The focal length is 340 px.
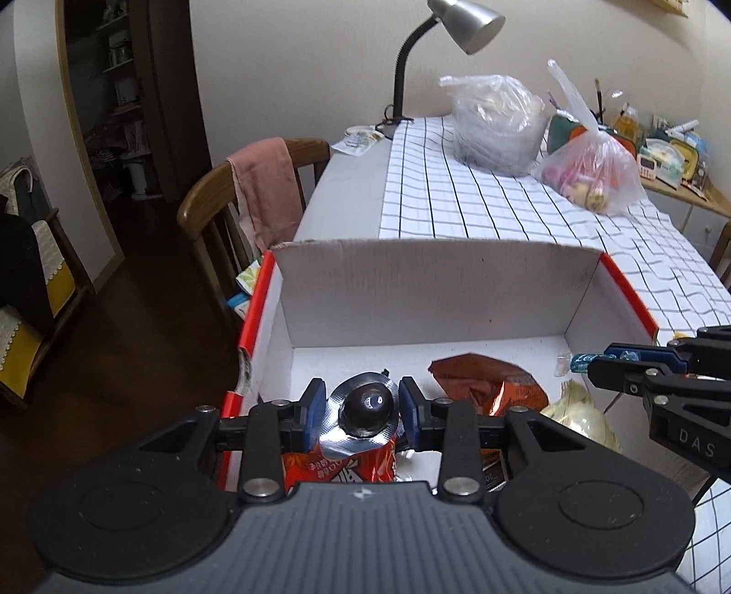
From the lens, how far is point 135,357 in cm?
118.0

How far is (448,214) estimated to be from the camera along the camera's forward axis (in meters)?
0.496

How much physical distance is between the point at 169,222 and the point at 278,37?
5.499ft

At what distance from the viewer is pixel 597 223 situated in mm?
501

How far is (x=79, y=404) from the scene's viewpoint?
982 mm

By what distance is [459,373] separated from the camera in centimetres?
23.3

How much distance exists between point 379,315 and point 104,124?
3512 mm

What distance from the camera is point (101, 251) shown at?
1.517 meters

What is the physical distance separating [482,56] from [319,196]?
727 millimetres

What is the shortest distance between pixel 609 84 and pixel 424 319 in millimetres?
1145

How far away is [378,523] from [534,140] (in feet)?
2.393

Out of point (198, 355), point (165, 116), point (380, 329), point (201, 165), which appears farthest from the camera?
point (201, 165)

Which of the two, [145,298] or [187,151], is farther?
[187,151]

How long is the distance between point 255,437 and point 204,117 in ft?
3.868

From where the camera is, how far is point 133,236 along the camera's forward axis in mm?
1935

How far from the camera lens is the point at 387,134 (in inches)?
30.45

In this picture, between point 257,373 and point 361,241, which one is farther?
point 361,241

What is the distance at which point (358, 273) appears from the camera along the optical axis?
258 mm

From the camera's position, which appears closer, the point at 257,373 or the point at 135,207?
the point at 257,373

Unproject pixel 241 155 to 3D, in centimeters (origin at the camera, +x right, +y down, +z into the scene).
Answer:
(-25.3, -31.3, 63.9)

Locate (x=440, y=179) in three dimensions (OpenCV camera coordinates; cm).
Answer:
(14.7, -23.2, 59.7)

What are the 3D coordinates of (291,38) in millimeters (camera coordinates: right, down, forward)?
(-205, -774, 757)

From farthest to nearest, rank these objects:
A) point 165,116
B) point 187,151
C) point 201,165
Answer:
point 201,165
point 187,151
point 165,116
